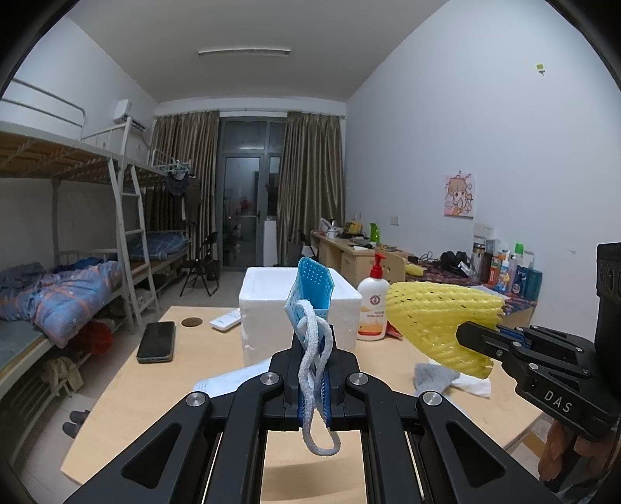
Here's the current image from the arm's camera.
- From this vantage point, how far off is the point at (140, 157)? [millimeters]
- 2797 mm
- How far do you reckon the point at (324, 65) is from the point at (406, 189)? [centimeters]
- 216.0 cm
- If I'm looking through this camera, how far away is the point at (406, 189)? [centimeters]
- 202.9 cm
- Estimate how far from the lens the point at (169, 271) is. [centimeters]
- 281.4 cm
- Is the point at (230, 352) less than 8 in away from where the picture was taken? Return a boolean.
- false
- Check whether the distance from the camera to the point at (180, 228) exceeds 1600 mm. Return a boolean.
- true
